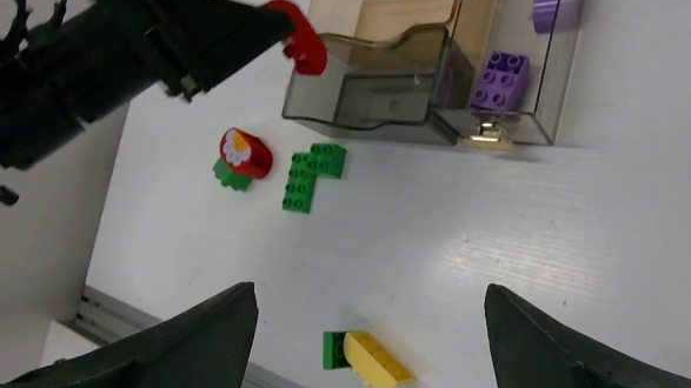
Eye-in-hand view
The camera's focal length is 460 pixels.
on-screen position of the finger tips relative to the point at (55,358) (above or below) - above
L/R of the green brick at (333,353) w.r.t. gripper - left
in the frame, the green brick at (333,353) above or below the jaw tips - below
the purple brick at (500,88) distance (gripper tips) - 273mm
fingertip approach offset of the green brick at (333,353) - 95mm
